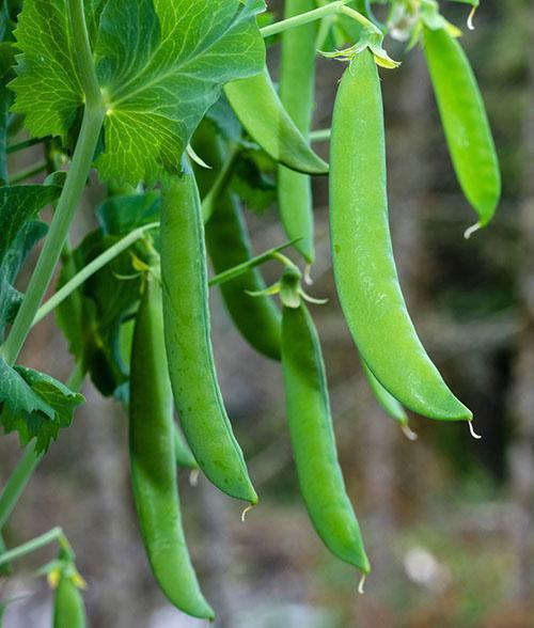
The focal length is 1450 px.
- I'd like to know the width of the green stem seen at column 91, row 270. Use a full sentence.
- The green stem seen at column 91, row 270 measures 0.1 inches across.
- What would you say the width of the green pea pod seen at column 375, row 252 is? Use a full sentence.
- To fit around the green pea pod seen at column 375, row 252, the fingers should spread 0.5 inches.
